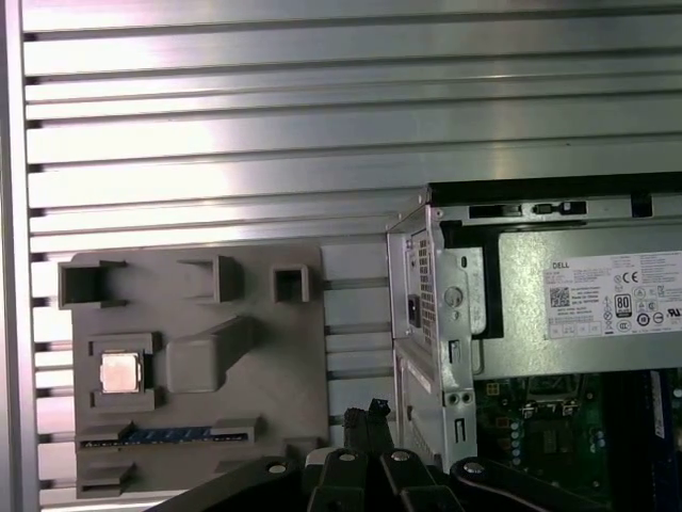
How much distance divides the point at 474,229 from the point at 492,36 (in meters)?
0.269

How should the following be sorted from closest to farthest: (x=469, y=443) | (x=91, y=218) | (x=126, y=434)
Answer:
(x=469, y=443)
(x=126, y=434)
(x=91, y=218)

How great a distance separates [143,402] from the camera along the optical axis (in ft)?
1.160

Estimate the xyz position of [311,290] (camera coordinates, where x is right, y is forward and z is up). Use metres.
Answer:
(-0.024, 0.363, -0.025)

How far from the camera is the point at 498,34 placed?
38.6cm

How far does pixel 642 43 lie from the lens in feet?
1.274

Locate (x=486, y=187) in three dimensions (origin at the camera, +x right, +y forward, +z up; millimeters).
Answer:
(73, 210, 37)

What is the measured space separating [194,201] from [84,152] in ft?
0.361

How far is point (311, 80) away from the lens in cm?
38.3

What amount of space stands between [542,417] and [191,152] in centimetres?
38.6

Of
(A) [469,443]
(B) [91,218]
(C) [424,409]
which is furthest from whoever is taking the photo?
(B) [91,218]

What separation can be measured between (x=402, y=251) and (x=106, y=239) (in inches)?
10.43

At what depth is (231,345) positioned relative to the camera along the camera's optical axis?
11.30 inches

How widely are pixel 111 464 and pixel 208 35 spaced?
0.390 m

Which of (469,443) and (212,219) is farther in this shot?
(212,219)

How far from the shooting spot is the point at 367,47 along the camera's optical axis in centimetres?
38.4

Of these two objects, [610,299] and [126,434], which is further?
[126,434]

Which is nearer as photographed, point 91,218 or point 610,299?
point 610,299

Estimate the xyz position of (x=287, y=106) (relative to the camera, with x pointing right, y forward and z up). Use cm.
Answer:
(-4.7, 38.2, 14.1)

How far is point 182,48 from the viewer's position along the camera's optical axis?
1.252 feet

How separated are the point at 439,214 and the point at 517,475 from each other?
134 mm

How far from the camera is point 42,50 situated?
1.247 feet

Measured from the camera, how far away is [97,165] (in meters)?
0.379
